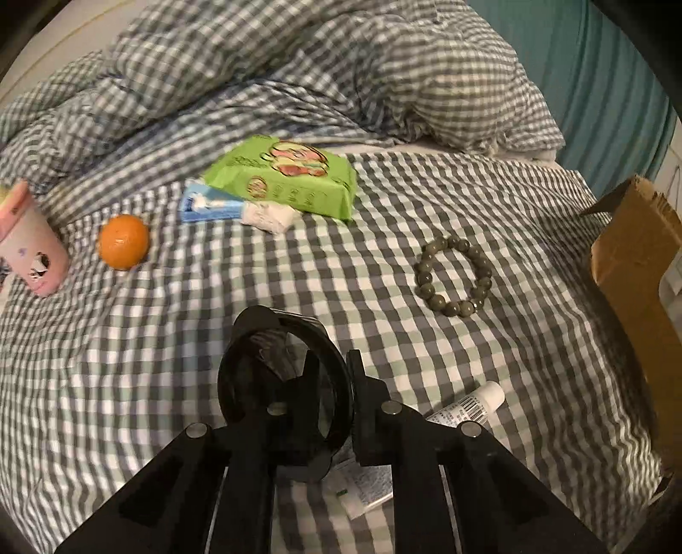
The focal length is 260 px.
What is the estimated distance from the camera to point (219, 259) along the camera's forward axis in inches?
8.09

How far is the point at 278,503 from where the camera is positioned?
0.107 m

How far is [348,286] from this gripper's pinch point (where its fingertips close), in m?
0.074

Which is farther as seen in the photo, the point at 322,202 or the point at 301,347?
the point at 322,202

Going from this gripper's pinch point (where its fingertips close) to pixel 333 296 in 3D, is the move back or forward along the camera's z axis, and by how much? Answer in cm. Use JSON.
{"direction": "forward", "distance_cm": 5.6}

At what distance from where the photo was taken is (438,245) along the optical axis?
0.217 metres

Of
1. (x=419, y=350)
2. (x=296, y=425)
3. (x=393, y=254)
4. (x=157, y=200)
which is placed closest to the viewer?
(x=296, y=425)

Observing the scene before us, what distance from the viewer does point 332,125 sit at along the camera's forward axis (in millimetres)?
324

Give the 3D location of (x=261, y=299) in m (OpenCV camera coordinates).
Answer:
(-0.049, 0.006, 0.182)

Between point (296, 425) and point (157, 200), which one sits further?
point (157, 200)

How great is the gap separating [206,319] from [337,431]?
0.125 meters

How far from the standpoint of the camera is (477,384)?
148 millimetres

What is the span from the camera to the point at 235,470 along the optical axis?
52 millimetres

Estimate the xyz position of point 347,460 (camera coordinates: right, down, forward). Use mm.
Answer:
(9, 92, 121)

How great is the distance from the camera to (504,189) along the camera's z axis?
27.7cm

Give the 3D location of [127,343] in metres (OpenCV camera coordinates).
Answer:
(-0.156, 0.040, 0.153)

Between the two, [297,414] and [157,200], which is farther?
[157,200]

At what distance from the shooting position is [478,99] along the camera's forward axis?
0.788 ft

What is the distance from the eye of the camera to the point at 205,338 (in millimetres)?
163

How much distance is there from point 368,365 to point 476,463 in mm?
107

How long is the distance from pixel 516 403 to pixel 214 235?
0.281 metres

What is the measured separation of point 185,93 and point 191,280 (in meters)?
0.220

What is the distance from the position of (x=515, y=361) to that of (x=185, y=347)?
0.235 meters

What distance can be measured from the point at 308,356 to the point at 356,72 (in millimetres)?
343

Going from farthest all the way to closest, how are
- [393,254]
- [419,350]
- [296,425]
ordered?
[393,254] > [419,350] > [296,425]

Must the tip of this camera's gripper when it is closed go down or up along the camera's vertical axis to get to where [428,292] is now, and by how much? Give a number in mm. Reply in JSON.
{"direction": "up", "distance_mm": 35}

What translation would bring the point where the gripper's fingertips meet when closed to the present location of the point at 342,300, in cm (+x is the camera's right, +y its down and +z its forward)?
(0.8, -2.9, 5.4)
